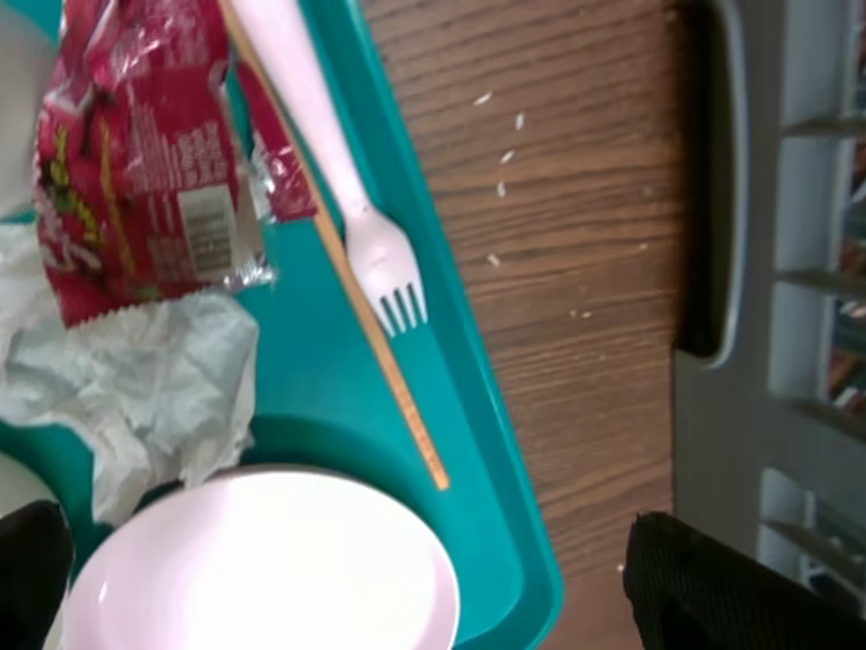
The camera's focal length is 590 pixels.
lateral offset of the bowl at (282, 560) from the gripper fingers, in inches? 1.3 inches to the left
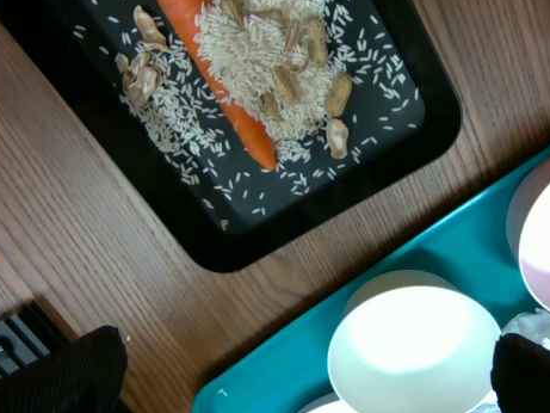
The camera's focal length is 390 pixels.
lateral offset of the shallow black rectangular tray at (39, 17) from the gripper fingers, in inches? 6.3 inches to the left
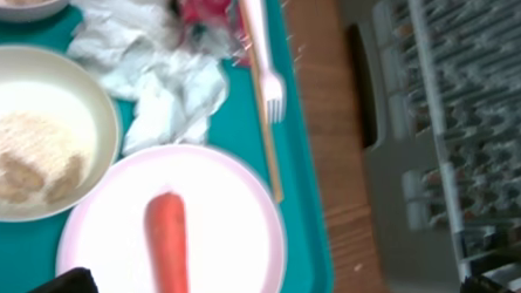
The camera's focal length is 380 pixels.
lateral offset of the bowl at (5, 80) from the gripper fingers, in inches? 7.7 inches to the left
